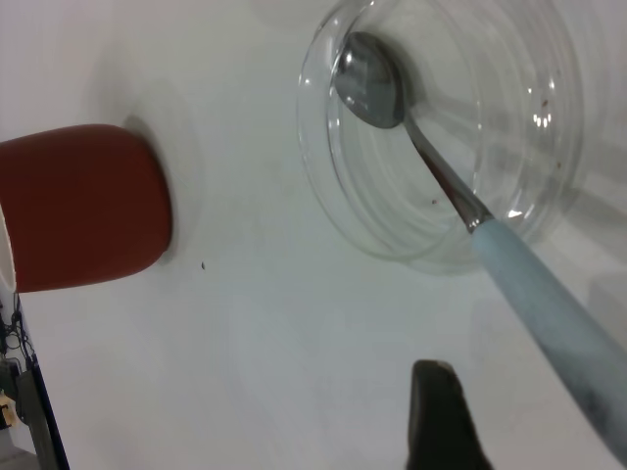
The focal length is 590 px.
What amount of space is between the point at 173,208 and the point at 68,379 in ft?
1.553

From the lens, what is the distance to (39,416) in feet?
4.374

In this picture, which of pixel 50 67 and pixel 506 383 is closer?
pixel 506 383

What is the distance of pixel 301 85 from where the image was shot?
0.747 ft

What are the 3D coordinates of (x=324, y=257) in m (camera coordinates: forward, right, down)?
(0.241, 0.007, 0.007)

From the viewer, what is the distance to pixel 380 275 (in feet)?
0.709

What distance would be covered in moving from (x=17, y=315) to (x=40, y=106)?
1065 millimetres

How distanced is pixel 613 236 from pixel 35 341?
86.2cm

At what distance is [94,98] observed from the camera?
1.368ft

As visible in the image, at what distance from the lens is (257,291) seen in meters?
0.293

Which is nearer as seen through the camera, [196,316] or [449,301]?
[449,301]

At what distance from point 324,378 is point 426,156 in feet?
0.401

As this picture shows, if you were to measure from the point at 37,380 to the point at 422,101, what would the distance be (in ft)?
4.308

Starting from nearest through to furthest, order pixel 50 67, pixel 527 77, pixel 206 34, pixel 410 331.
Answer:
pixel 527 77 < pixel 410 331 < pixel 206 34 < pixel 50 67

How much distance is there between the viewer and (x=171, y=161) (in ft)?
1.103

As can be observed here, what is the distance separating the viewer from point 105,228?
0.324 metres

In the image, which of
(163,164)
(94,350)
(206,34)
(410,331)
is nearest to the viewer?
(410,331)

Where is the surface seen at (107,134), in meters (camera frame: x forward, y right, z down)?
(0.345, -0.116, -0.061)

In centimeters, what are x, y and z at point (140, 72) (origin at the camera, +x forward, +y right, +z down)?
(34.3, -9.6, -9.6)

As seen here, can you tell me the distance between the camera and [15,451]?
2745 mm

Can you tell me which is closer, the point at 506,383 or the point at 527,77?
the point at 527,77

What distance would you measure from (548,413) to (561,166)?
0.072 m

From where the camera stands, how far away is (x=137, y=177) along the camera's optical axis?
13.20 inches
